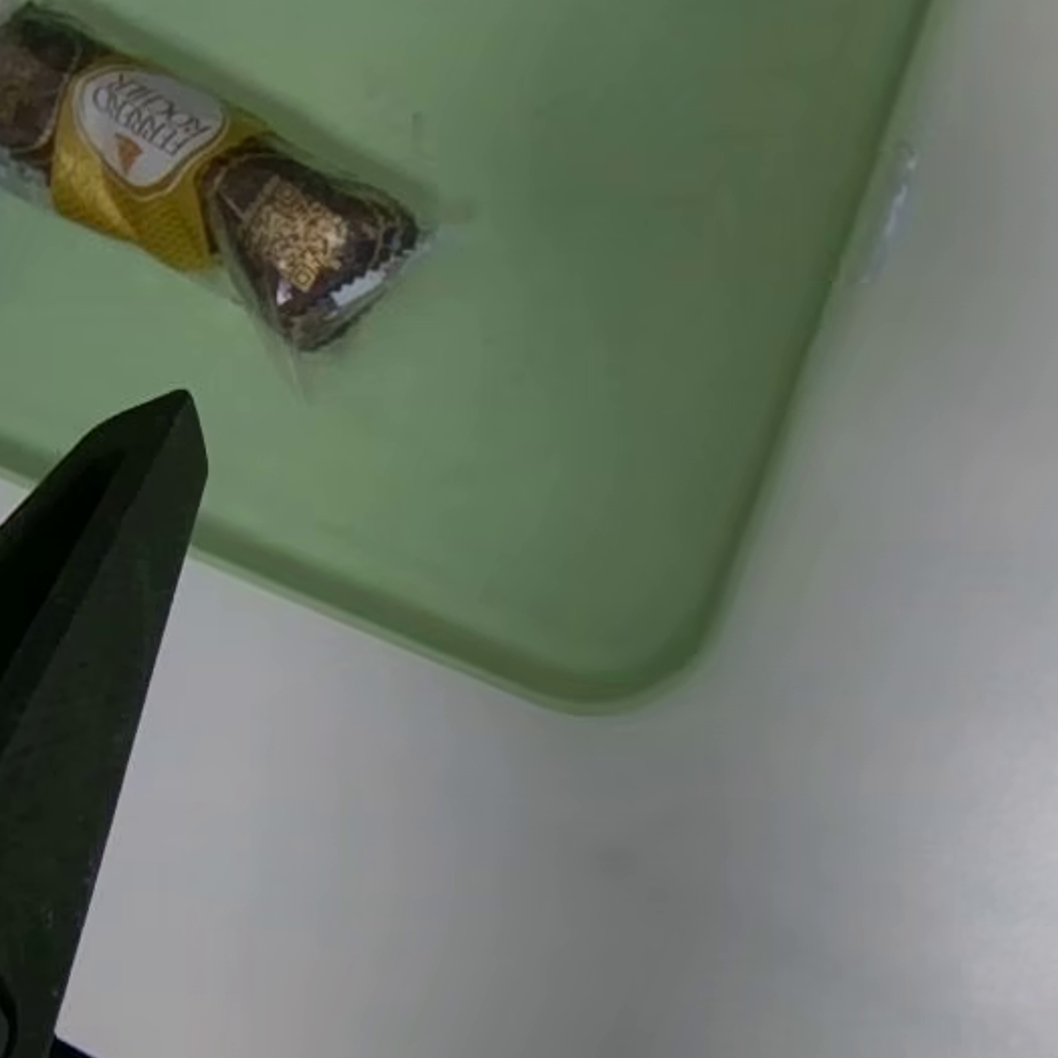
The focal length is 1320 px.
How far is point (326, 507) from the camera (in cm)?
32.0
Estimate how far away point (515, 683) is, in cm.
30.6
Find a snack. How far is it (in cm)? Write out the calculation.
Position in the image: (83, 130)
Edges: (145, 249), (222, 100)
Span in the image = √((222 - 145)² + (249 - 100)²) = 168 px
Actual span ≈ 3.8 cm
Distance from the camera = focal length × actual span / span in the image = 1320 × 3.8 / 168 = 29.9 cm
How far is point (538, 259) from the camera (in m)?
0.302
